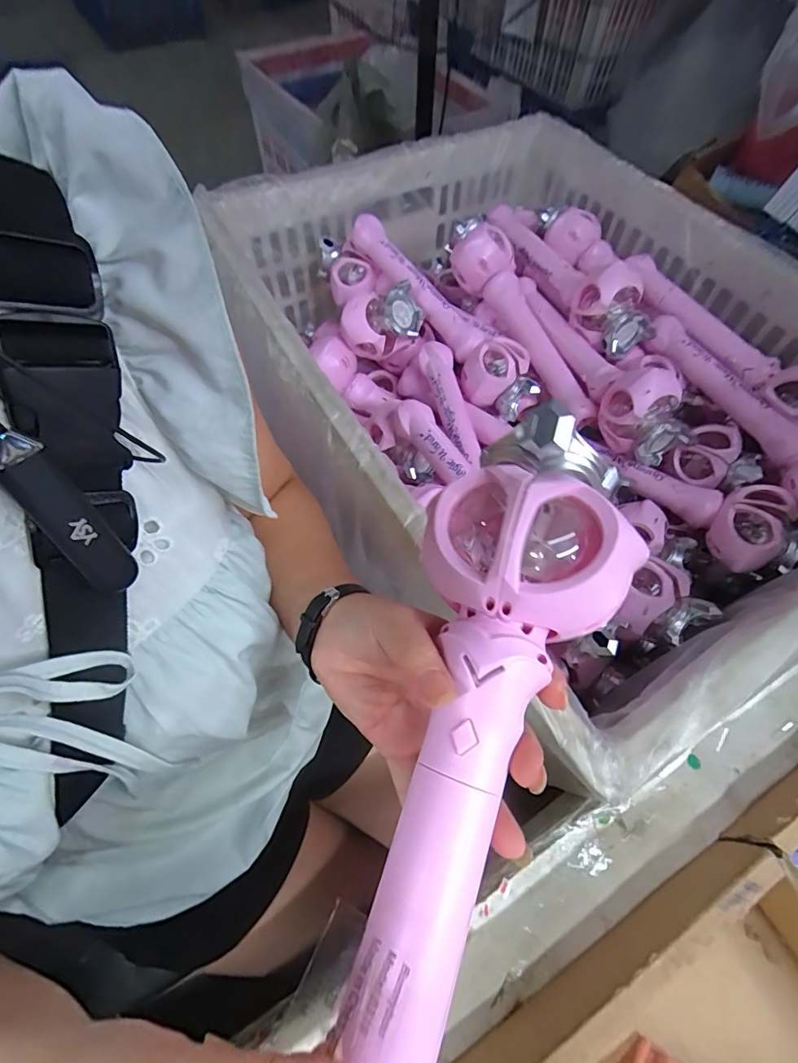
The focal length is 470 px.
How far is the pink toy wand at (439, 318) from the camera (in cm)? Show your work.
Edges: (352, 230), (508, 386)
Physical size ≈ 31.6 cm
Apparent size = √((508 − 352)² + (386 − 230)²) = 221 px
Depth = focal length × physical size ÷ apparent size = 470 × 31.6 ÷ 221 = 67.2 cm
